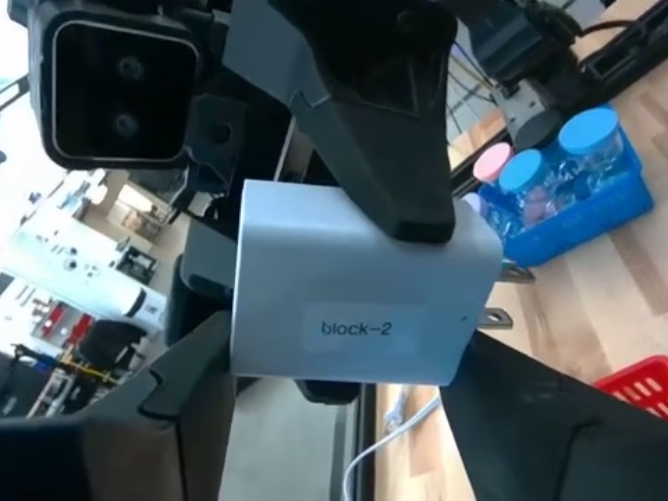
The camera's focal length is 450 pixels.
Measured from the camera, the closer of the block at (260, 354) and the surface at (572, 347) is the block at (260, 354).
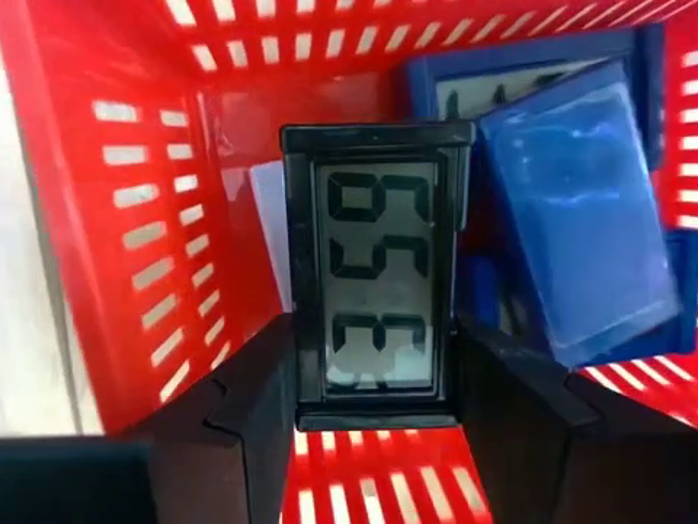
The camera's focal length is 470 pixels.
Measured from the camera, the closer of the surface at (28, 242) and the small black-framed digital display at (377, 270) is the small black-framed digital display at (377, 270).
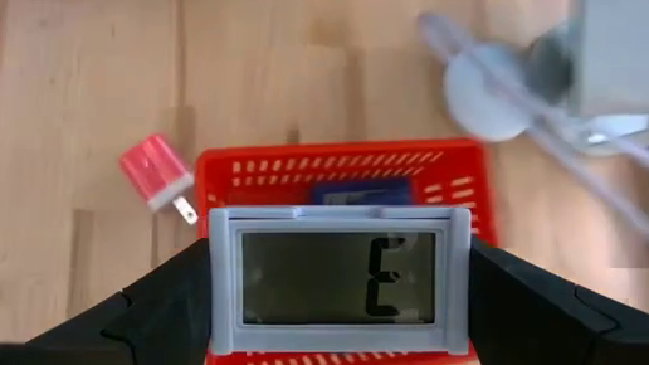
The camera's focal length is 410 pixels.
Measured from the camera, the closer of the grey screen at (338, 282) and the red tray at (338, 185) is the grey screen.
